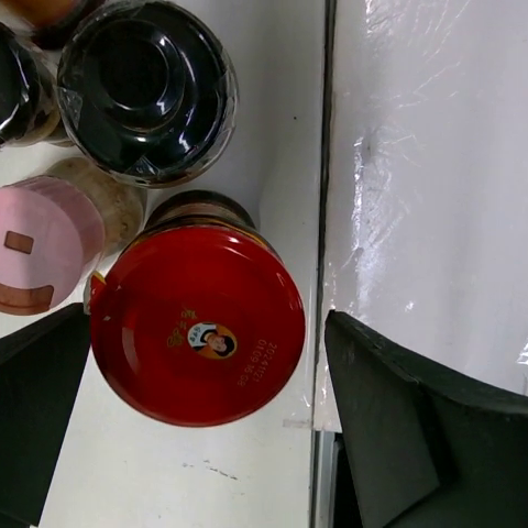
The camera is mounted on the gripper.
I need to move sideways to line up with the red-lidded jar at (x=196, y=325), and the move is 2 millimeters to the left.
